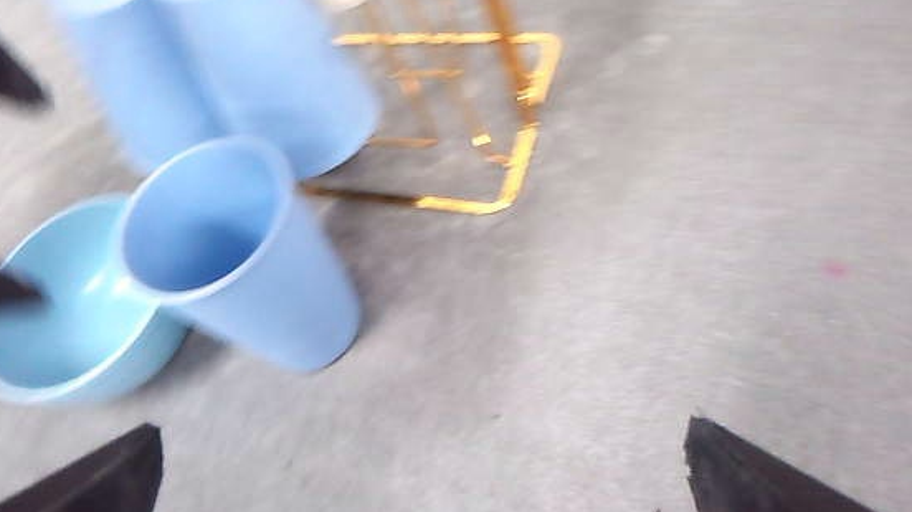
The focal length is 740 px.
- If the image is split into two equal columns numbered 0 and 1 from the left, which holds the cup, column 0 or column 1?
- column 0
- In a left-right flipped copy of this image, is the gripper to the right or left of the cup?
- left
